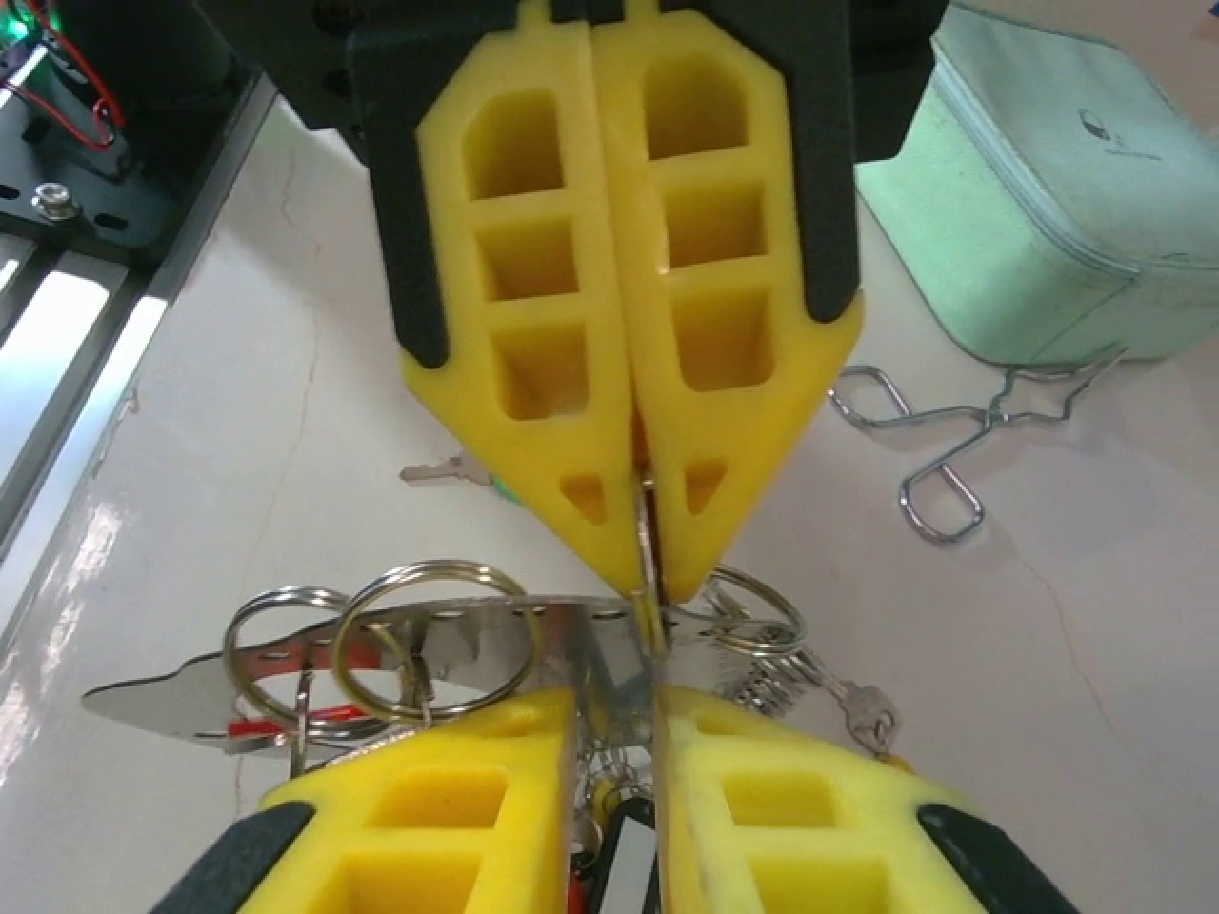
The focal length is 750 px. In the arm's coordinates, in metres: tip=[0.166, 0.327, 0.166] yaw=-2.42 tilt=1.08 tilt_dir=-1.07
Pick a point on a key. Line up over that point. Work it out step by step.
Key: pixel (454, 465)
Where the gripper would land: (413, 841)
Error right in the picture: about -0.002 m
Error up in the picture: about 0.127 m
Picture right, in the arm's axes = (cos(yaw), sin(yaw)) = (cos(-2.42), sin(-2.42)) = (-0.751, -0.661)
Picture up, in the arm's axes = (-sin(yaw), cos(yaw)) = (0.661, -0.751)
Move = error right * picture right + error up * picture up = -0.002 * (-0.751, -0.661) + 0.127 * (0.661, -0.751) = (0.085, -0.094) m
New position = tip + move = (0.166, 0.327) + (0.085, -0.094) = (0.251, 0.233) m
Length of the move = sqrt(0.085^2 + (-0.094)^2) = 0.127 m
Lined up before the move (within 0.02 m)? 0.127 >= 0.02, so no
